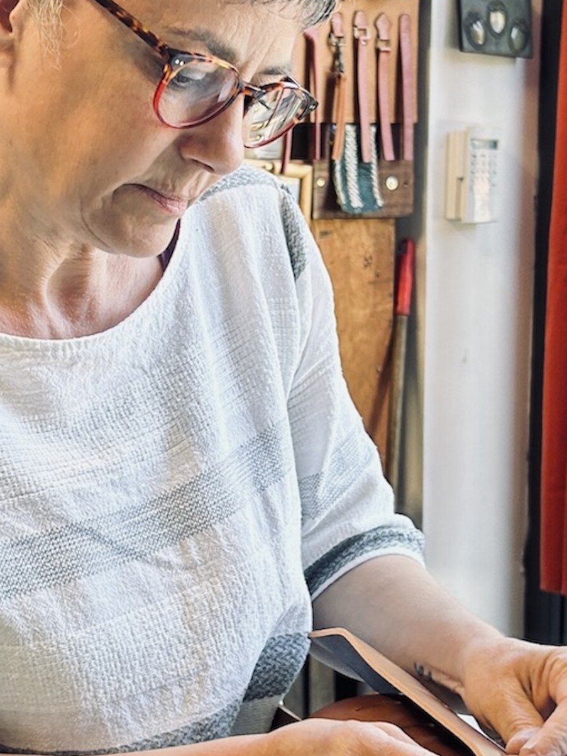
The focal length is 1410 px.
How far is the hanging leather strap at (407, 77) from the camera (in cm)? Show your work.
Edge pixels: (407, 13), (410, 160)
True span ≈ 31.8 cm
Span in pixels = √((410 - 407)² + (160 - 13)²) = 147 px
Depth = focal length × true span / span in pixels = 1410 × 31.8 / 147 = 305.0 cm
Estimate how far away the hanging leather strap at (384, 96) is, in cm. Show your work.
Edge pixels: (385, 13), (388, 161)
True span ≈ 31.7 cm
Span in pixels = √((388 - 385)² + (161 - 13)²) = 148 px
Depth = focal length × true span / span in pixels = 1410 × 31.7 / 148 = 302.0 cm
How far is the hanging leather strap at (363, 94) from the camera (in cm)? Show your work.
Edge pixels: (362, 9), (368, 162)
True span ≈ 32.5 cm
Span in pixels = √((368 - 362)² + (162 - 9)²) = 153 px
Depth = focal length × true span / span in pixels = 1410 × 32.5 / 153 = 299.5 cm
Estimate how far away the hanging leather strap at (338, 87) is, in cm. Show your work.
Edge pixels: (338, 12), (339, 159)
True span ≈ 31.0 cm
Span in pixels = √((339 - 338)² + (159 - 12)²) = 147 px
Depth = focal length × true span / span in pixels = 1410 × 31.0 / 147 = 297.3 cm
